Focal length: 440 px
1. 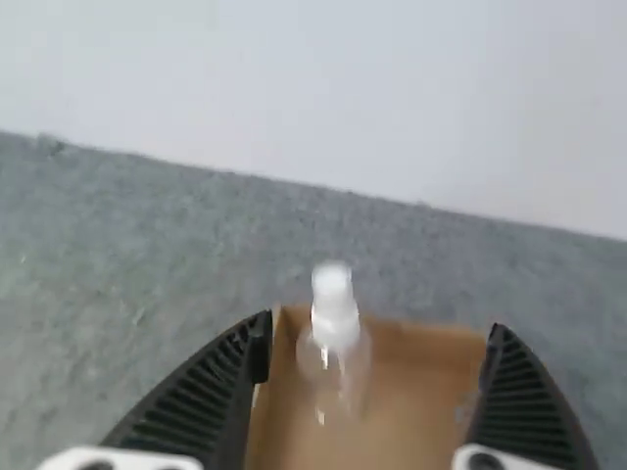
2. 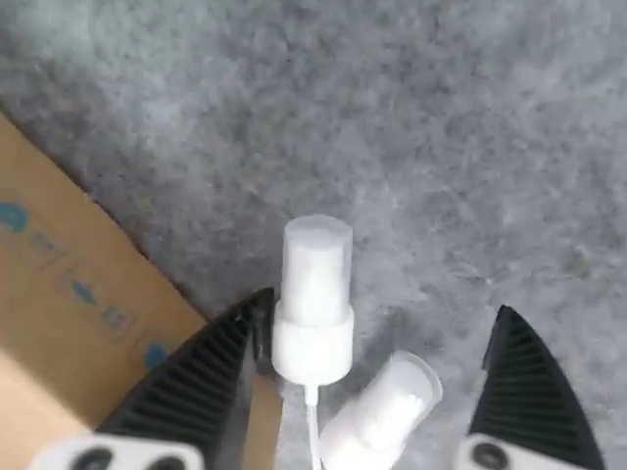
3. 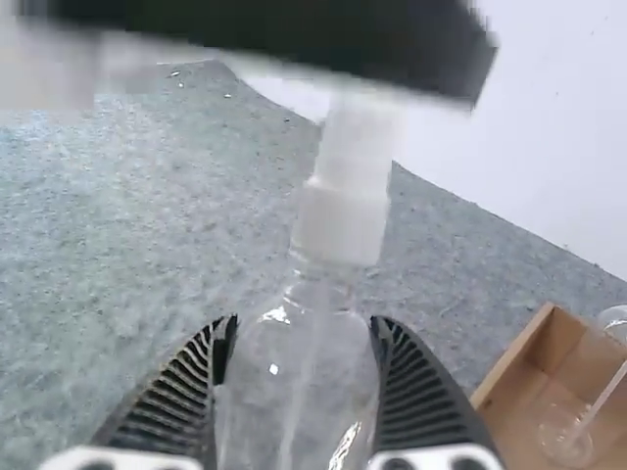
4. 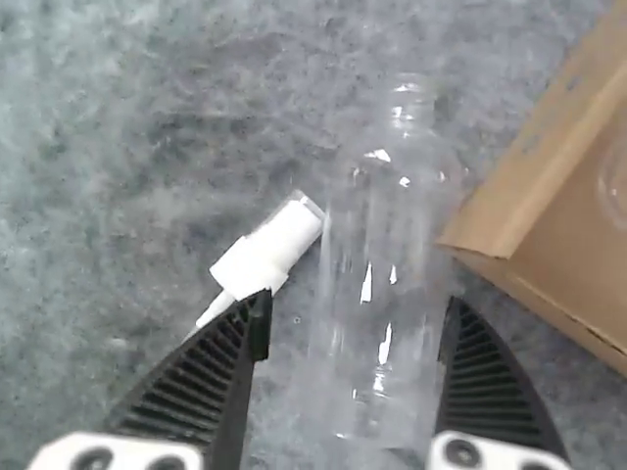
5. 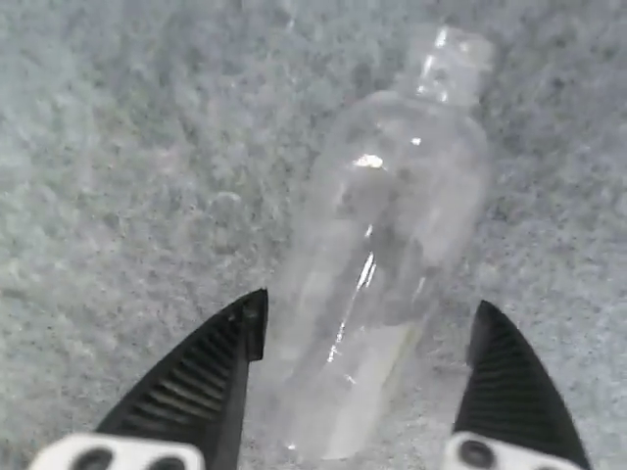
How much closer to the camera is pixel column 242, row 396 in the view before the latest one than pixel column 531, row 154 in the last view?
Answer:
2.5 cm.
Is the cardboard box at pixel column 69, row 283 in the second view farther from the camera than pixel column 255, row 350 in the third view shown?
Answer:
Nope.
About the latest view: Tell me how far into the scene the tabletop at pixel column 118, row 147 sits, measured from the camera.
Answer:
About 13.1 cm.
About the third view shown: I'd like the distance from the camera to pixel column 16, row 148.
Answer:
About 42.0 cm.
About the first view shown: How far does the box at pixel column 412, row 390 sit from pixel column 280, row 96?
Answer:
About 26.1 cm.
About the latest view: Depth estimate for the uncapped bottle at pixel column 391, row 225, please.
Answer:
About 13.0 cm.
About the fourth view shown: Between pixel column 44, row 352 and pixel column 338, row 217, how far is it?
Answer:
About 12.4 cm.
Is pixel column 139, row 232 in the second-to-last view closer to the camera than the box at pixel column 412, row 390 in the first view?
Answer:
Yep.
